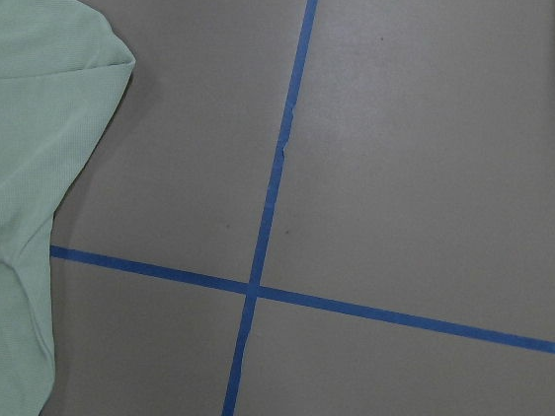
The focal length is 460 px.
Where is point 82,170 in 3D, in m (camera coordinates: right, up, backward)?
(-0.179, 0.035, -0.415)

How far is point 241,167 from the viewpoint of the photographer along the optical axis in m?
0.424

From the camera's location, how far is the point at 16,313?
38.9 centimetres

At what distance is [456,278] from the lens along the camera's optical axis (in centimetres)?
42.0

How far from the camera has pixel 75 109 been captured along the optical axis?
0.416 metres

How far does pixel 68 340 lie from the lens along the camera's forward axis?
391 mm

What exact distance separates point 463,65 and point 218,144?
253 mm

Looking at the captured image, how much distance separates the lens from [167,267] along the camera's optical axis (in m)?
0.406

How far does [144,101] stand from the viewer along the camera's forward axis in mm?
428

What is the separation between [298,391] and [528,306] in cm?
22.2

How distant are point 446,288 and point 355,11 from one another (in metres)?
0.282

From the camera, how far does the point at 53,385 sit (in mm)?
384

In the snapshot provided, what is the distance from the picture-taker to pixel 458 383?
40.6 cm

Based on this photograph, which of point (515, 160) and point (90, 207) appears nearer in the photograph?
point (90, 207)

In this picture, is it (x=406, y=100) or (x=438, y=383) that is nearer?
(x=438, y=383)

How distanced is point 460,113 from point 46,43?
0.403m

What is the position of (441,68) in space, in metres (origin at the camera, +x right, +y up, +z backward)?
(0.161, 0.137, -0.450)

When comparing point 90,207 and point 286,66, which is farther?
point 286,66

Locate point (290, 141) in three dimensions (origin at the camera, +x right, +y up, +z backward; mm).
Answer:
(12, 63, -430)

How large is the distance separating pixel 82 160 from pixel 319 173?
217 millimetres

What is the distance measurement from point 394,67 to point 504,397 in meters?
0.319
